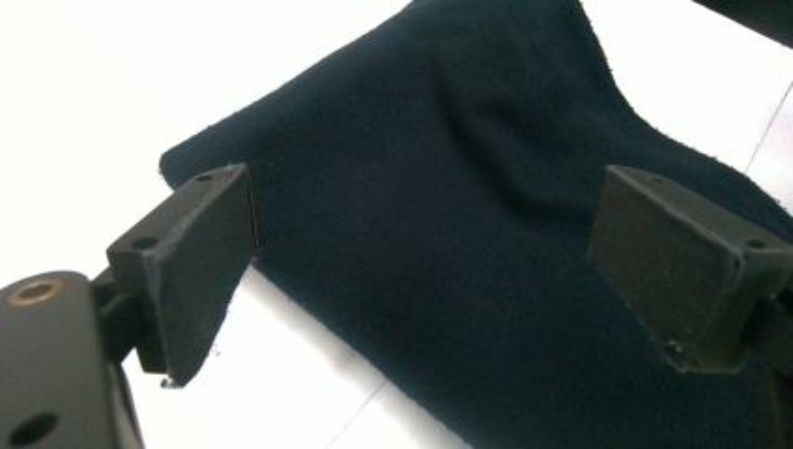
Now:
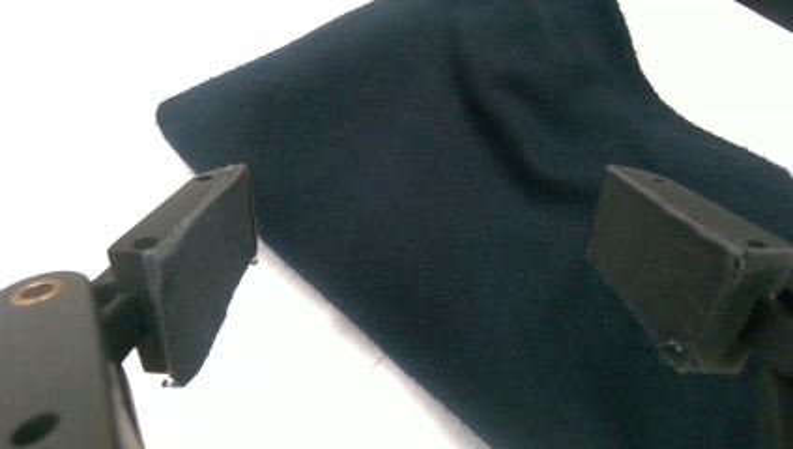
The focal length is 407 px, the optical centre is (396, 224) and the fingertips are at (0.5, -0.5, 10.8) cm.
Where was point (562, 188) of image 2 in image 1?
[548, 208]
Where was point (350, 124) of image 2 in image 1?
[343, 161]
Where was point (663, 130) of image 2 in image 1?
[640, 145]
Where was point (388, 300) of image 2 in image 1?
[386, 328]
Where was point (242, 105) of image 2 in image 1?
[240, 151]
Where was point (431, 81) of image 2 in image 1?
[418, 112]
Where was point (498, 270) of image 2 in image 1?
[492, 289]
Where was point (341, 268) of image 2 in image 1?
[340, 300]
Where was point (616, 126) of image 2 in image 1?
[596, 144]
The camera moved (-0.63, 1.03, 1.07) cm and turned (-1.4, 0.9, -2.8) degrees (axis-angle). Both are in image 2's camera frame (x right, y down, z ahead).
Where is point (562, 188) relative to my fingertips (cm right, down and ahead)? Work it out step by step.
Same point in image 1: (548, 208)
Lens distortion: small
Corrected for the turn = (548, 208) rotated by (1.4, -0.9, 2.8) degrees = (542, 205)
Disparity in x = 542 - 562 = -20 px
Pixels from centre = 542 - 396 = 146 px
Depth = (focal length * move right - pixels from centre * move ahead) / disparity = (407 * (-0.63) - 146 * 1.07) / (-20) = (-256.41 - 156.22) / (-20) = -412.63 / (-20) = 20.6 cm
Right of the camera = (x - centre x) * depth / focal length = (562 - 396) * 20.6 / 407 = 8.4 cm
Down from the camera = (y - centre y) * depth / focal length = (188 - 224) * 20.6 / 407 = -1.8 cm
From the fingertips = (right, down, depth) - fingertips = (8.4, -1.8, 20.6) - (0.5, -0.5, 10.8) = (7.9, -1.3, 9.8) cm
Between the fingers? no
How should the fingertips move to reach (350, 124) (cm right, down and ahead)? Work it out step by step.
Same point in image 1: (343, 161)
Lens distortion: small
Corrected for the turn = (343, 161) rotated by (1.4, -0.9, 2.8) degrees = (340, 148)
Disparity in y = 148 - 124 = 24 px
Pixels from centre = 148 - 224 = -76 px
Depth = (focal length * move down - pixels from centre * move ahead) / disparity = (407 * 1.03 - (-76) * 1.07) / 24 = (419.21 - (-81.32)) / 24 = 500.53 / 24 = 20.9 cm
Right of the camera = (x - centre x) * depth / focal length = (350 - 396) * 20.9 / 407 = -2.4 cm
Down from the camera = (y - centre y) * depth / focal length = (124 - 224) * 20.9 / 407 = -5.1 cm
From the fingertips = (right, down, depth) - fingertips = (-2.4, -5.1, 20.9) - (0.5, -0.5, 10.8) = (-2.9, -4.6, 10.1) cm
Between the fingers? no
